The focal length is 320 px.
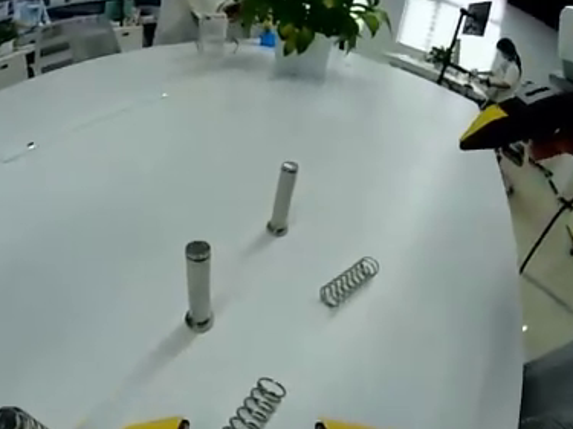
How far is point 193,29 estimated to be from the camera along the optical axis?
1296 millimetres

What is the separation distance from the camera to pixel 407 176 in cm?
39.8

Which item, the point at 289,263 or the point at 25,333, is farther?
the point at 289,263

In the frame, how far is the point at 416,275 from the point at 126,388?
0.223 metres

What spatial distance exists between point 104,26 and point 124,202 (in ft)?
8.510

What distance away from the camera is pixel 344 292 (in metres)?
0.211

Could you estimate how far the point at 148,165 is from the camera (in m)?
0.310

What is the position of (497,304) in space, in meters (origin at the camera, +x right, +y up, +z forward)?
(0.192, -0.070, 0.239)

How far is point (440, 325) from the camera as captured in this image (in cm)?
20.7

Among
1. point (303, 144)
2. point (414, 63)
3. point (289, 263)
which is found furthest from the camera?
point (414, 63)

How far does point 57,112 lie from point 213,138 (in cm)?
31.2

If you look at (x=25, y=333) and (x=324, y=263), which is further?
(x=324, y=263)

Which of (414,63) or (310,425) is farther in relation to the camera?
(414,63)

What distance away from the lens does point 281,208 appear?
0.240 metres

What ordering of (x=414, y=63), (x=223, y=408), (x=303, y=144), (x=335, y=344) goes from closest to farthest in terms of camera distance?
(x=223, y=408), (x=335, y=344), (x=303, y=144), (x=414, y=63)

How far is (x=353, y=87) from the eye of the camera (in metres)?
0.804

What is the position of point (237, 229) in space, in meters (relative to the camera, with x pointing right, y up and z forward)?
(-0.038, -0.012, 0.249)

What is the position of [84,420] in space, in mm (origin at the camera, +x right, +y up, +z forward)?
(-99, -97, 111)

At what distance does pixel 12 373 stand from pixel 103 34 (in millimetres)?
2694

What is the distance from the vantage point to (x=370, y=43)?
4.683 meters

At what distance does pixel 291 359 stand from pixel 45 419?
5.55 inches

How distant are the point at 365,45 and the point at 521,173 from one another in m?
3.048

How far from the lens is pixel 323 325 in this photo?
19.0 cm
